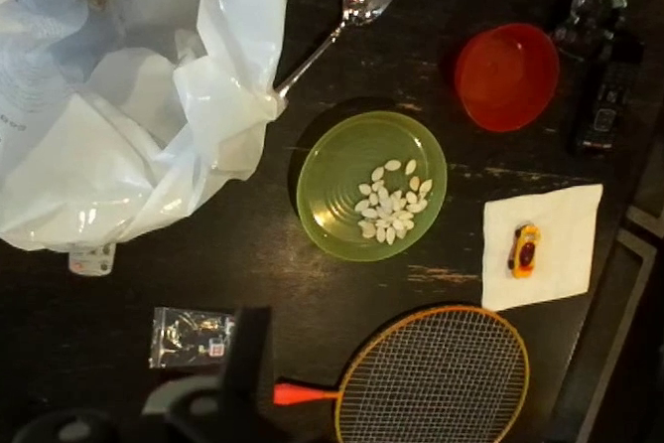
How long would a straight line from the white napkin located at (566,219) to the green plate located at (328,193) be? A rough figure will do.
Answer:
Close to 0.34 m.
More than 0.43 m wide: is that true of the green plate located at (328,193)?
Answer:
No
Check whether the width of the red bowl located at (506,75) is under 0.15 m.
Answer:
Yes
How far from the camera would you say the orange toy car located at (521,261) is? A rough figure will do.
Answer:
Depth: 0.97 m.
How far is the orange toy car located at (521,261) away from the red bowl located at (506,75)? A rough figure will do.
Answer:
Best guess: 0.26 m.
